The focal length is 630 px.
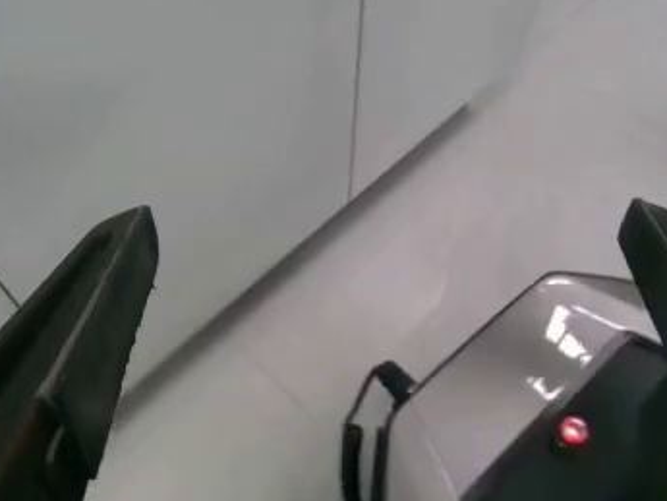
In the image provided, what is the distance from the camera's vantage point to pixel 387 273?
912 mm

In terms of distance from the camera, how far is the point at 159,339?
71.2 cm

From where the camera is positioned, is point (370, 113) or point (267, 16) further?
point (370, 113)

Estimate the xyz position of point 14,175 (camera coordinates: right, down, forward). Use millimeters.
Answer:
(-210, -50, 423)

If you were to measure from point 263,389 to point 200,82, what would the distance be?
44.9 centimetres

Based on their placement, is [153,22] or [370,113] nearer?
[153,22]

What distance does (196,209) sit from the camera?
2.010 feet

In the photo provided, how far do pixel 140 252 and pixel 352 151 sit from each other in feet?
2.247

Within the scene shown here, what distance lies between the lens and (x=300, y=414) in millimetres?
815

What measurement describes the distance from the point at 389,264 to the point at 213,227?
33.5cm

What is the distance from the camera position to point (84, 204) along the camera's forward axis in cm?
49.1

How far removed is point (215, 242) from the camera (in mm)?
679

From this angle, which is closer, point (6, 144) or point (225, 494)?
point (6, 144)

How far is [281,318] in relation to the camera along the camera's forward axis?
87.5cm

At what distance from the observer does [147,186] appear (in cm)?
53.4

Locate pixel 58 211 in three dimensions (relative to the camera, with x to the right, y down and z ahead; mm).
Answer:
(-204, -29, 477)

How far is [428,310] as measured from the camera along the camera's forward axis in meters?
0.887

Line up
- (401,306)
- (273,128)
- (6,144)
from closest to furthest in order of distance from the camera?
(6,144)
(273,128)
(401,306)

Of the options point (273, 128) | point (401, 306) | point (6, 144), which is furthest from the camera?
point (401, 306)

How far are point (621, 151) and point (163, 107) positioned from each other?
82.2 cm

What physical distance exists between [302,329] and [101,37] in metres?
0.533

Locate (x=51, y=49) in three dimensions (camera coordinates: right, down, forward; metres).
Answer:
(-0.170, -0.121, 0.385)

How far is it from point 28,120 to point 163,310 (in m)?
0.310
